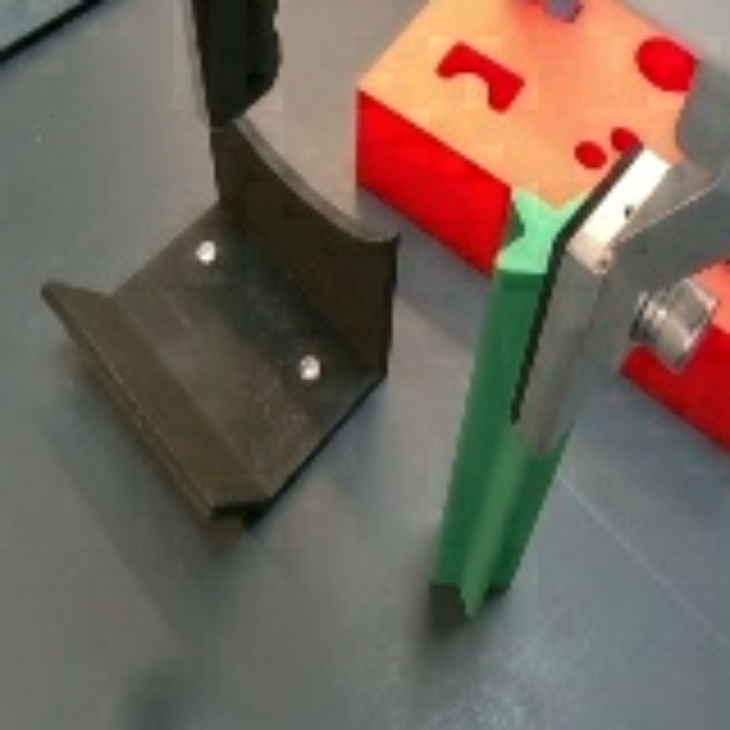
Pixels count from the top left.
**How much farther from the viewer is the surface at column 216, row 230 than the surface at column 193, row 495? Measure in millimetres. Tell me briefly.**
Roughly 98 mm.

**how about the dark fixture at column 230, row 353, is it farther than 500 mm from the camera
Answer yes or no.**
no

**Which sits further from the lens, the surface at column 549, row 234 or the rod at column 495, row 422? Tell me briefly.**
The rod at column 495, row 422.

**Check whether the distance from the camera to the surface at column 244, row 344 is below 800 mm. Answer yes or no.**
yes

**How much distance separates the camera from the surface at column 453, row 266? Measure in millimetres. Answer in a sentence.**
The depth is 375 mm.

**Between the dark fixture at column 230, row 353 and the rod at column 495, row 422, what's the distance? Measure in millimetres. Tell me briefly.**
Close to 157 mm.

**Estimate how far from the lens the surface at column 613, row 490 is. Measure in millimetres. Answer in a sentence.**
That's 321 mm.

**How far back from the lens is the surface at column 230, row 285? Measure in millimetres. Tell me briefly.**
Roughly 355 mm from the viewpoint.

